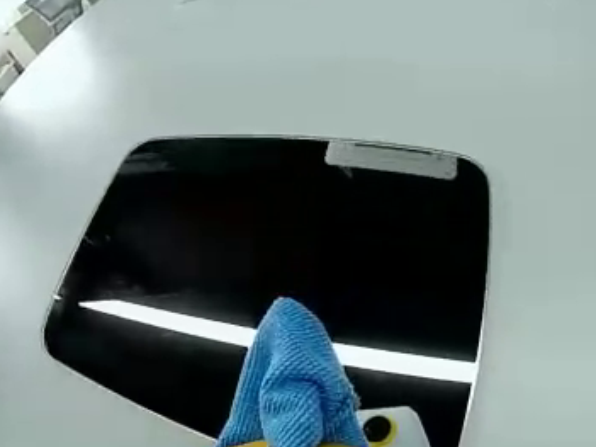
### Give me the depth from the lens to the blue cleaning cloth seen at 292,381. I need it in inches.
3.9

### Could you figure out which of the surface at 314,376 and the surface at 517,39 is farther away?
surface at 517,39

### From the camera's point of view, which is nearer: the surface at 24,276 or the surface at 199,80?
surface at 24,276

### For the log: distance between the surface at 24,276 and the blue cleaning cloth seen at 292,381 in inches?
8.9

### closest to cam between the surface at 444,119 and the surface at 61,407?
surface at 61,407

